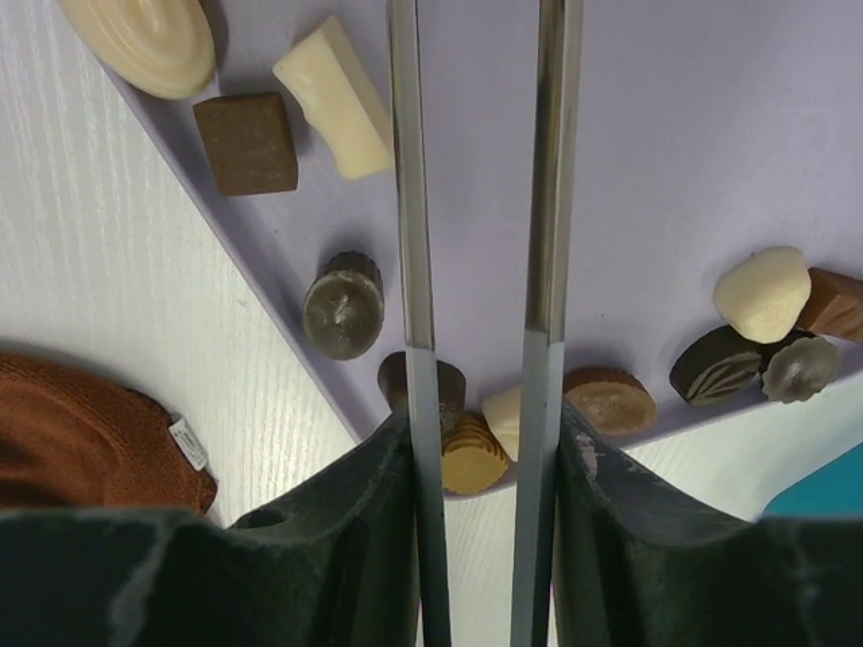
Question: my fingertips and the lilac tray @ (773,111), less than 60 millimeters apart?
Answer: no

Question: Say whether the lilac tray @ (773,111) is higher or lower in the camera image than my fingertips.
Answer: higher

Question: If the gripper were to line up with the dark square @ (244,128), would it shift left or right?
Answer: left

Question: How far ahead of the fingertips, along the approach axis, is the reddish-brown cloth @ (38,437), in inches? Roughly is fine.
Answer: 1 inch

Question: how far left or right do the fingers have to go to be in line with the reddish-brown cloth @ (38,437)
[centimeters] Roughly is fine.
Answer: 16 centimeters to the left

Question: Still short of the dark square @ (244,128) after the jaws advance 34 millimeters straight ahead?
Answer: yes

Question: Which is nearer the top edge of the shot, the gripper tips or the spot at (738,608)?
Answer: the gripper tips

